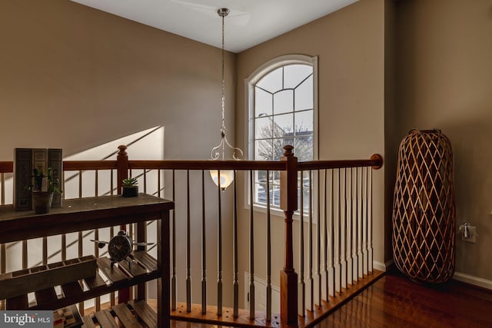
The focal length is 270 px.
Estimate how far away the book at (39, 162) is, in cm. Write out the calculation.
Endpoints: (44, 148), (44, 173)
Physical size ~ 11.1 cm
Size in the image = 173 - 148 = 25 px
Depth = focal length * physical size / size in the image = 270 * 11.1 / 25 = 119.9 cm
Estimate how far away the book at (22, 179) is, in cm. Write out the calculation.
Endpoints: (23, 148), (22, 210)
Physical size ~ 26.7 cm
Size in the image = sqrt((23 - 22)**2 + (210 - 148)**2) = 62 px
Depth = focal length * physical size / size in the image = 270 * 26.7 / 62 = 116.3 cm
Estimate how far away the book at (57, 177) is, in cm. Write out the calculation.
Endpoints: (54, 148), (57, 207)
Physical size ~ 27.0 cm
Size in the image = sqrt((57 - 54)**2 + (207 - 148)**2) = 59 px
Depth = focal length * physical size / size in the image = 270 * 27.0 / 59 = 123.6 cm
